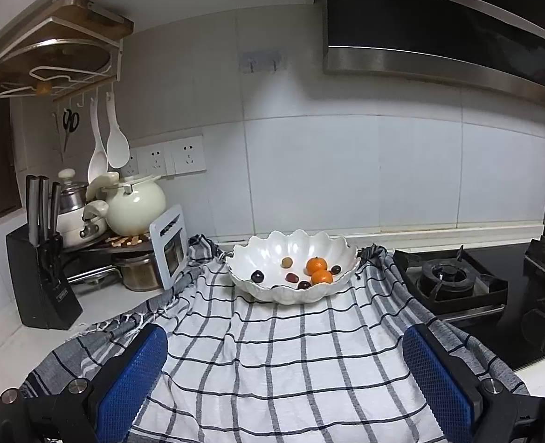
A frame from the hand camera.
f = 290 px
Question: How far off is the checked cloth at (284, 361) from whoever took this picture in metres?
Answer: 0.397

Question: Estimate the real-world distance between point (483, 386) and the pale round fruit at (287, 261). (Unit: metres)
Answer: 0.618

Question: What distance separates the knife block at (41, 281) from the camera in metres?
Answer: 0.435

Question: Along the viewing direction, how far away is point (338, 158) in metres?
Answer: 0.696

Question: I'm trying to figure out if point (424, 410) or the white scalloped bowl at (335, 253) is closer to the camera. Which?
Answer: point (424, 410)

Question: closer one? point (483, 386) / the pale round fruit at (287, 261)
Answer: point (483, 386)

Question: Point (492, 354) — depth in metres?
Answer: 0.292

